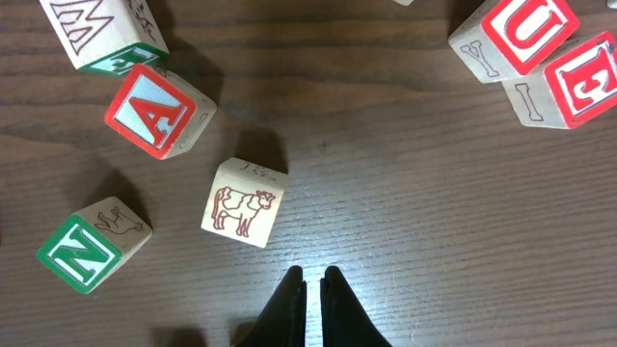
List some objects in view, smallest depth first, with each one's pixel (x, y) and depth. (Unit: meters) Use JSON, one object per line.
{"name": "wooden alphabet block", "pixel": [101, 37], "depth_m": 0.121}
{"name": "wooden alphabet block", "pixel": [503, 40], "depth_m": 0.124}
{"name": "wooden alphabet block", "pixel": [156, 110], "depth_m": 0.127}
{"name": "wooden alphabet block", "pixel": [578, 84], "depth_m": 0.127}
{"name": "wooden alphabet block", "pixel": [245, 199], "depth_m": 0.134}
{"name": "wooden alphabet block", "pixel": [100, 237], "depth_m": 0.138}

